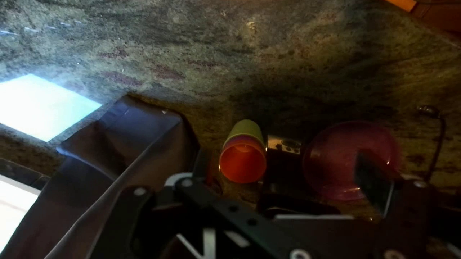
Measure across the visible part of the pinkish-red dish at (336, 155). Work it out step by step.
True size ≈ 18.7 cm
Edge pixels: (312, 188), (387, 128)
Apparent size = √((387 − 312)² + (188 − 128)²) = 96 px
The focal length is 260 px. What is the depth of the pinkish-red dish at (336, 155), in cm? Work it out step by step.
Depth = focal length × true size / apparent size = 260 × 18.7 / 96 = 50.6 cm
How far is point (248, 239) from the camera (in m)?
0.077
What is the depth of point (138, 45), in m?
0.487
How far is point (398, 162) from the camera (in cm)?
52.4
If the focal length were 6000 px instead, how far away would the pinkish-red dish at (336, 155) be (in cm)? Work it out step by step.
Depth = focal length × true size / apparent size = 6000 × 18.7 / 96 = 1168.8 cm
